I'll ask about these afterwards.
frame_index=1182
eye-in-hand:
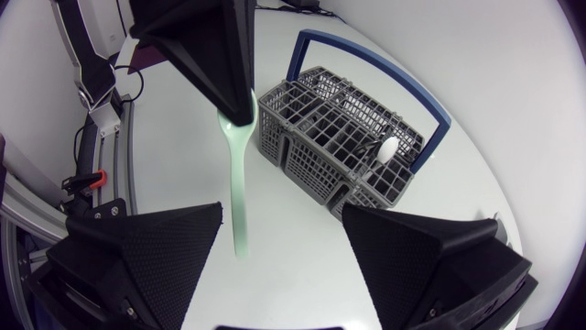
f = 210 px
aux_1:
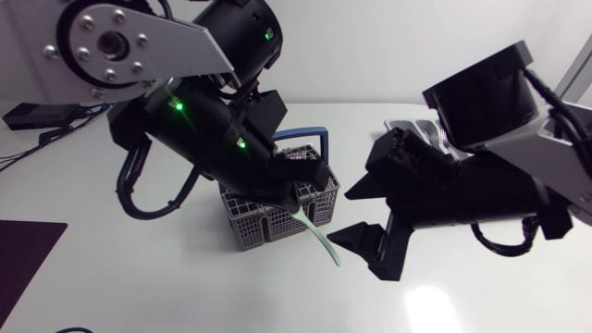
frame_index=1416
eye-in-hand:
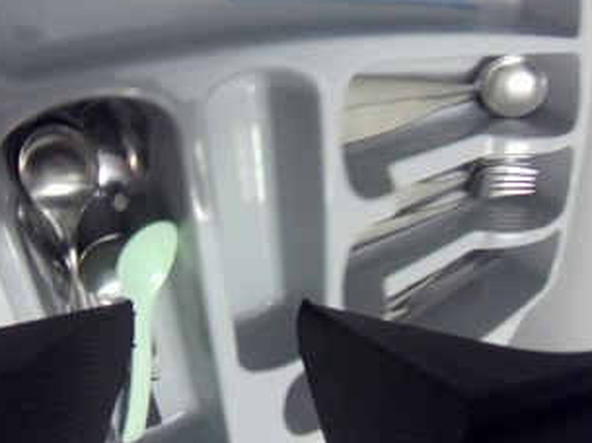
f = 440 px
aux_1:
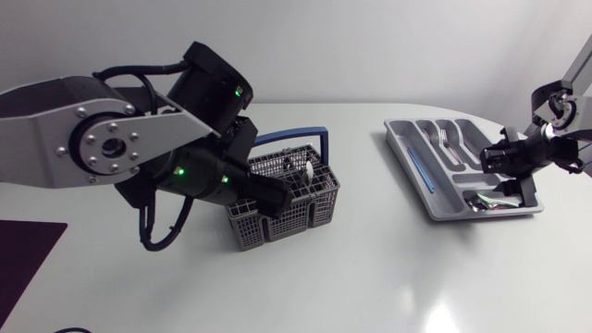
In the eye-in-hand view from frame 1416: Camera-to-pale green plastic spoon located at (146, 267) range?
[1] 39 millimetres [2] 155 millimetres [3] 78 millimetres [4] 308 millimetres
2
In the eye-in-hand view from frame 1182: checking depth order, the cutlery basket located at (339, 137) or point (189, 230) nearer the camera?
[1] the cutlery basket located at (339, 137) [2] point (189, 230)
2
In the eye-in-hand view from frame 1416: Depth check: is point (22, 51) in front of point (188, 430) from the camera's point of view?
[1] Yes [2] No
1
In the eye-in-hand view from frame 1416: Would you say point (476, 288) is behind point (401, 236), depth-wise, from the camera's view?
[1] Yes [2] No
1
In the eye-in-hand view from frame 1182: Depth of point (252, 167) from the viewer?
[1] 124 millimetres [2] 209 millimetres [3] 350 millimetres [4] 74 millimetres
3
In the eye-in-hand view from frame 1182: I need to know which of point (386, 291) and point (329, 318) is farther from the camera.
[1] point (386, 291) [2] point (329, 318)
2
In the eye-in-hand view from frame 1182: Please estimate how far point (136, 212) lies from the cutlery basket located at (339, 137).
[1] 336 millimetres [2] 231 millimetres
1
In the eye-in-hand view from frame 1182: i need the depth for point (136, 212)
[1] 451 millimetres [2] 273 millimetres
2
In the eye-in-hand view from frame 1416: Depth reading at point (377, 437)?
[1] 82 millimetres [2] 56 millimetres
1
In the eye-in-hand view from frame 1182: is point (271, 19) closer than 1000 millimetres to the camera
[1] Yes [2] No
1
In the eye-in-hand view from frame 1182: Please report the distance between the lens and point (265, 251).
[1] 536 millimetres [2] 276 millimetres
2
